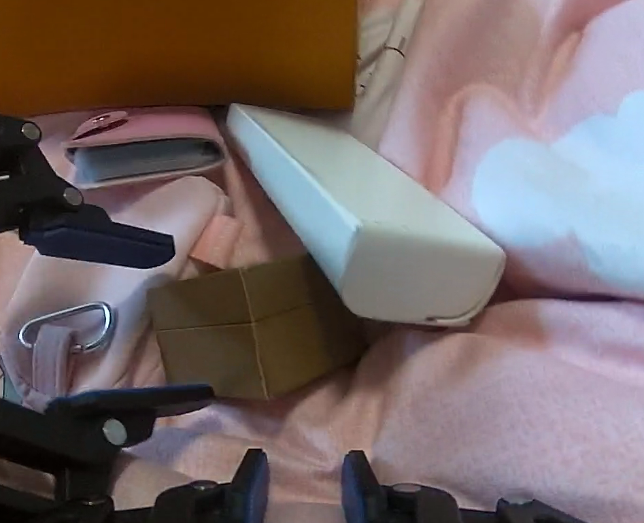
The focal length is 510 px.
(1) Please report the distance between the lens and pixel (400, 435). Use inches.
Solution: 5.7
(2) camera to the brown box near (250, 330) distance pls
Use inches.
Solution: 6.2
(3) How far is the pink wallet near (145, 153) from where the picture was taken in inches?
Solution: 8.8
(4) Verify: the white box near (366, 214) has smaller depth from the camera than the open orange box near (155, 17). Reply YES or NO.
Solution: YES.
(5) In this picture, how far from the camera is the pink strap near (52, 361) in inches?
Solution: 7.0
(6) What's the distance from my viewpoint to pixel (66, 222) in inches?
Solution: 5.6
